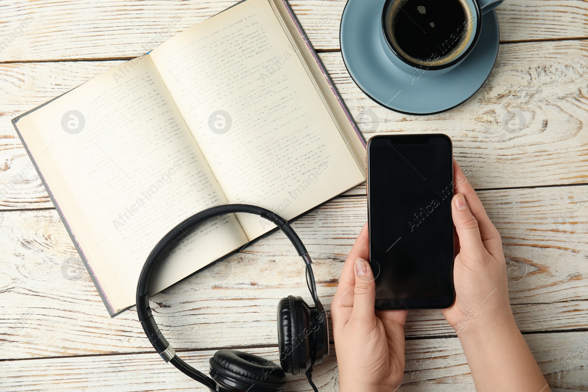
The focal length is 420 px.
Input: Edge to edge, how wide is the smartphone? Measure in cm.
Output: 7.3cm
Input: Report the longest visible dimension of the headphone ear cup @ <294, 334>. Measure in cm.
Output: 6.5cm
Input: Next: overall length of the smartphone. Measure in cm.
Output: 15.1cm
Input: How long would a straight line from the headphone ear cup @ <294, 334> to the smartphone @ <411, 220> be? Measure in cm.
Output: 14.0cm
